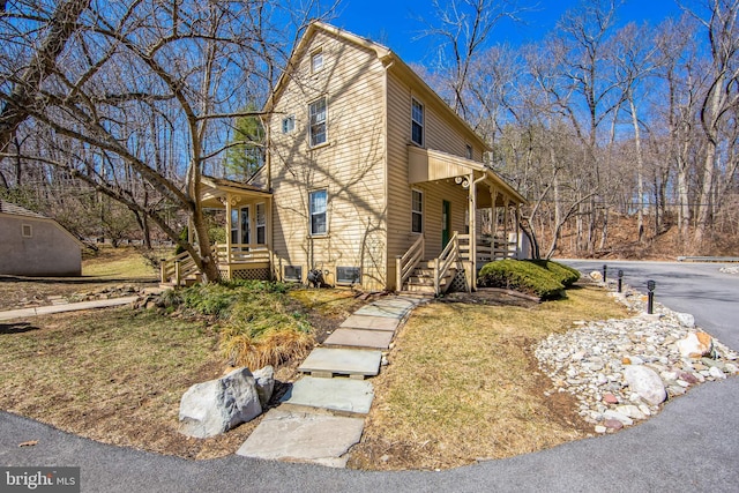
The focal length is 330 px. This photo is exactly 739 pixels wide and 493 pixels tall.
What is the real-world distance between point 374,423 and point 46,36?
27.4 ft

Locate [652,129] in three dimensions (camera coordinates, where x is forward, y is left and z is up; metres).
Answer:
(28.05, -24.21, 9.96)

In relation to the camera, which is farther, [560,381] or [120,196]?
[120,196]

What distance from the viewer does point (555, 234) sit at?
1819 centimetres

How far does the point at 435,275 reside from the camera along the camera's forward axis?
8406 millimetres

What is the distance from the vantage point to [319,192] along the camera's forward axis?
10.6 meters

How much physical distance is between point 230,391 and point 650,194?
39.5m

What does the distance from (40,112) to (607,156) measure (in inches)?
1051

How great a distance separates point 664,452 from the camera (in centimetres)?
273

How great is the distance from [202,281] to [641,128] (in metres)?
35.2

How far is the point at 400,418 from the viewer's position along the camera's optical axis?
3.27m

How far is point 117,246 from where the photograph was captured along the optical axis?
82.9 ft

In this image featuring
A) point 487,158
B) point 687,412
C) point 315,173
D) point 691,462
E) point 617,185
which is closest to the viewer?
point 691,462

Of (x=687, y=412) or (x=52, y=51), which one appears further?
(x=52, y=51)

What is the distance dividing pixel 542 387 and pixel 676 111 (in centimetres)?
3449

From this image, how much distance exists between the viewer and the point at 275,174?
12.0 meters

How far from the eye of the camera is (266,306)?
23.0 ft

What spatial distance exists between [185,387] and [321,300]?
4118 millimetres

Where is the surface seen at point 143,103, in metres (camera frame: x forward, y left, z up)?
(8.17, 5.62, 3.56)

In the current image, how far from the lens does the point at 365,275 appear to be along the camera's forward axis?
9.33 m

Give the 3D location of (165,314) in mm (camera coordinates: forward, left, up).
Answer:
(7562, 4694, -1569)

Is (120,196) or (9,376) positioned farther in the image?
(120,196)

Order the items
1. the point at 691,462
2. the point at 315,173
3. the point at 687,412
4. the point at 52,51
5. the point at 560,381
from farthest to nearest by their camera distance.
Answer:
the point at 315,173 > the point at 52,51 > the point at 560,381 > the point at 687,412 > the point at 691,462
